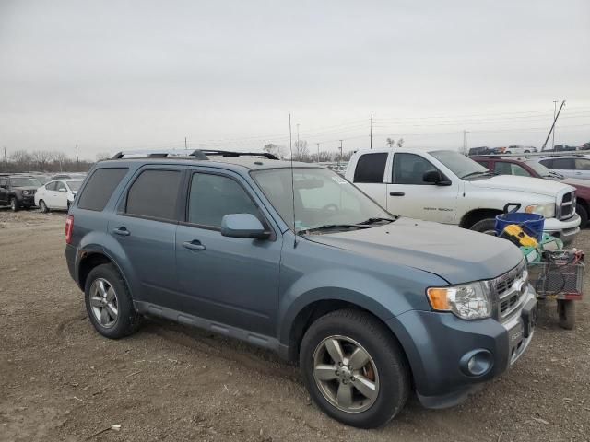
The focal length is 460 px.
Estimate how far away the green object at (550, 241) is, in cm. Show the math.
Opposite edges: (541, 239), (563, 248)
Real size ≈ 25.6 cm
Size in pixels = √((563 - 541)² + (248 - 239)²) = 24 px
Depth = focal length · real size / size in pixels = 460 · 25.6 / 24 = 490.7 cm
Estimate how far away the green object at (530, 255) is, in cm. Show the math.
Opposite edges: (521, 251), (540, 251)
Real size ≈ 18.0 cm
Size in pixels = 540 - 521 = 19 px
Depth = focal length · real size / size in pixels = 460 · 18.0 / 19 = 435.8 cm
